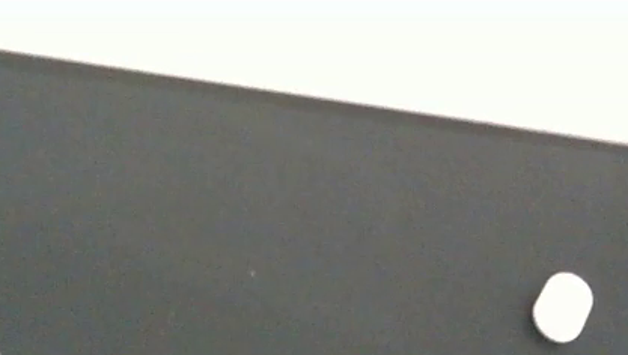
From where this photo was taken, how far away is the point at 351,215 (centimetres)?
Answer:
51.6 cm.
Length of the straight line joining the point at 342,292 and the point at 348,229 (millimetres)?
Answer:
60 mm.
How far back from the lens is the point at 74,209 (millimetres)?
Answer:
435 mm.
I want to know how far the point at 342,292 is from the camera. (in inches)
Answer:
18.1 in.
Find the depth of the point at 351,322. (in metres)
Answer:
0.444 m.
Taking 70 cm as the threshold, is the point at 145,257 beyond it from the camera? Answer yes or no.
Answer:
No.
